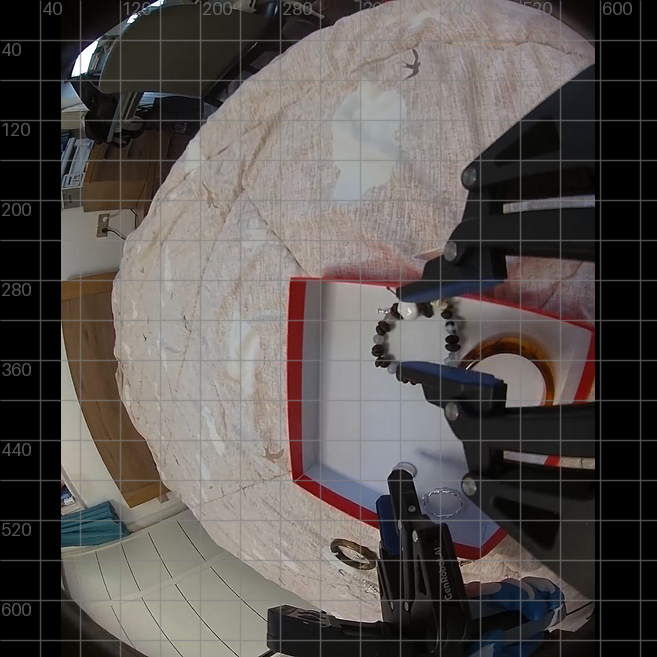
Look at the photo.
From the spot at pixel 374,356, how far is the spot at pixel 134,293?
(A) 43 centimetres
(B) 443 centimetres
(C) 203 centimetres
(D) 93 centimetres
D
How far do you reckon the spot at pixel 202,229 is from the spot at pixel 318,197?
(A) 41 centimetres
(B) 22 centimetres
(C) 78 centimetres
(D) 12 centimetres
B
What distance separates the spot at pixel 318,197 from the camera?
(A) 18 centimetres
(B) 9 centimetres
A
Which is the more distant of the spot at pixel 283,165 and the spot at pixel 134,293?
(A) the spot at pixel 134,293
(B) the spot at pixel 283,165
A
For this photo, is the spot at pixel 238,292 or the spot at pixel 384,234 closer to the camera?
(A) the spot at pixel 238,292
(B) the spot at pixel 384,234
B
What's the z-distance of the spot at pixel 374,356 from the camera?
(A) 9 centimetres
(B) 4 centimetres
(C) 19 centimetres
C
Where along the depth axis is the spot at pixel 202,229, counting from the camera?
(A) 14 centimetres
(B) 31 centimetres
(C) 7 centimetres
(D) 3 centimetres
B
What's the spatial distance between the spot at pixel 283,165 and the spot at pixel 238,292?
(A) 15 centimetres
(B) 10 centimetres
A
